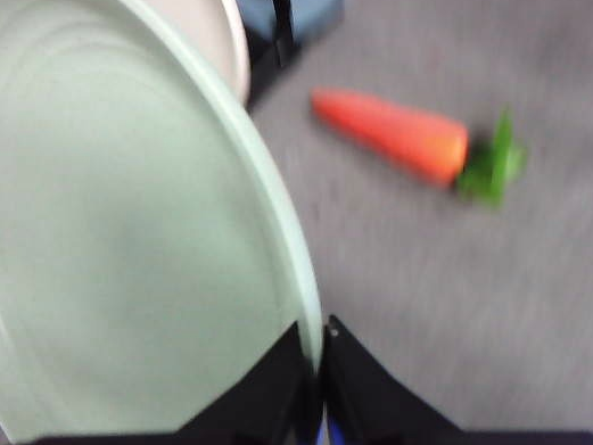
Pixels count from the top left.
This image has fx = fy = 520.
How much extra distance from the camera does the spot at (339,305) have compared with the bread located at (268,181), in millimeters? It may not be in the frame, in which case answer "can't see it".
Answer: can't see it
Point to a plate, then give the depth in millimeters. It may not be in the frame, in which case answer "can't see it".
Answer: (105,217), 171 millimeters
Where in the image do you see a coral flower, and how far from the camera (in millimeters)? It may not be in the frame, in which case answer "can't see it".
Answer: can't see it
